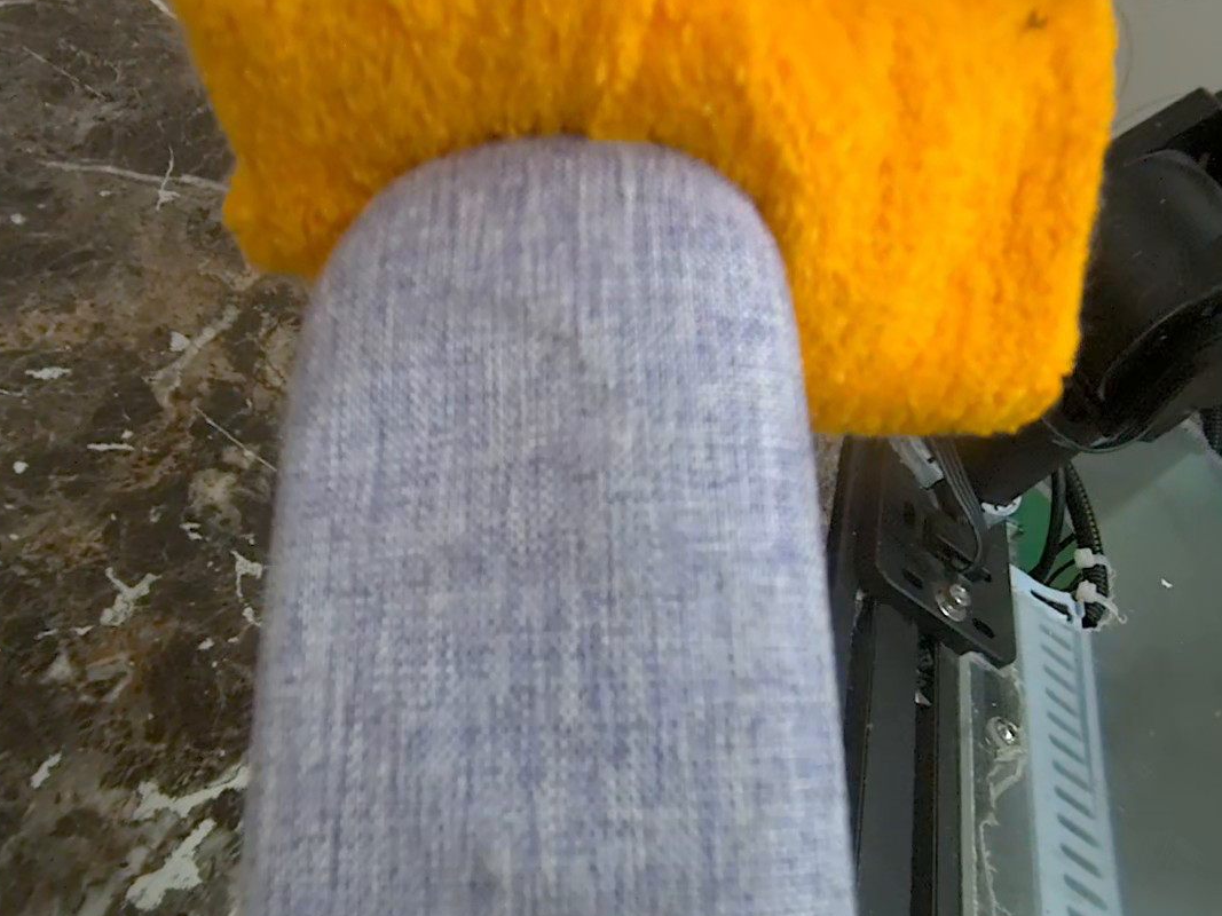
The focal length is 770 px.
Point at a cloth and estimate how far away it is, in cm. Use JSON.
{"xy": [640, 63], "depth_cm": 8.4}
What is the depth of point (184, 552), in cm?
19.6
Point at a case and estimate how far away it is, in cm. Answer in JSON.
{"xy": [546, 679], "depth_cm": 7.3}
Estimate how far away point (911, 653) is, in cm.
29.5
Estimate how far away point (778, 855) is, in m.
0.070
